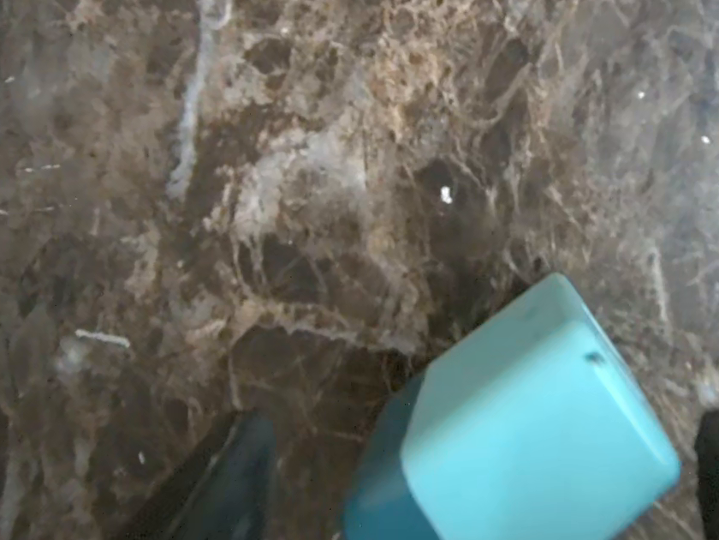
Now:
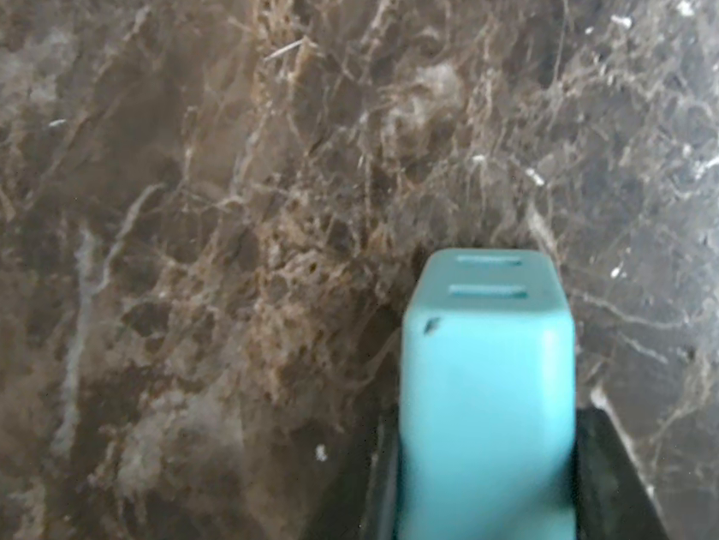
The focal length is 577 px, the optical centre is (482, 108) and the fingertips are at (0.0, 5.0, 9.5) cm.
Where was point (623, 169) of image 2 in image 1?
out of view
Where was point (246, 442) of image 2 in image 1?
[367, 183]
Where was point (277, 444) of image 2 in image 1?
[400, 185]
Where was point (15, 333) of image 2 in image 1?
[134, 71]
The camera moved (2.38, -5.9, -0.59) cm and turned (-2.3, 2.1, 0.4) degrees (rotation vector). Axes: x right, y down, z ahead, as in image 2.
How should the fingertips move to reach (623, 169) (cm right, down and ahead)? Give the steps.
In image 1: out of view, so can't triangulate
Depth by eye ≈ 12.6 cm
Right of the camera = (x - centre x) · depth / focal length = (623 - 482) · 12.6 / 577 = 3.1 cm
Down from the camera = (y - centre y) · depth / focal length = (169 - 108) · 12.6 / 577 = 1.3 cm
From the fingertips = (right, down, depth) - fingertips = (3.1, 1.3, 12.6) - (0.0, 5.0, 9.5) = (3.1, -3.7, 3.1) cm
If I closed now, would that point be between the fingertips? no
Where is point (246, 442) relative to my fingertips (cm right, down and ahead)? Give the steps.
In image 1: (367, 183)
Lens distortion: small
Without the rotation = (367, 183) rotated by (2.3, -2.1, -0.4) degrees = (346, 161)
Shift in y = 161 - 442 = -281 px
Pixels from centre = 161 - 108 = 53 px
Depth = (focal length · move down - pixels from centre · move ahead) / shift = (577 · (-5.9) - 53 · (-0.59)) / (-281) = (-3404.3 - (-31.27)) / (-281) = -3373.03 / (-281) = 12.0 cm
Right of the camera ≈ -4.9 cm
Down from the camera ≈ 6.5 cm
From the fingertips = (right, down, depth) - fingertips = (-4.9, 6.5, 12.0) - (0.0, 5.0, 9.5) = (-4.9, 1.5, 2.5) cm
If I closed now, would that point be between the fingertips? no
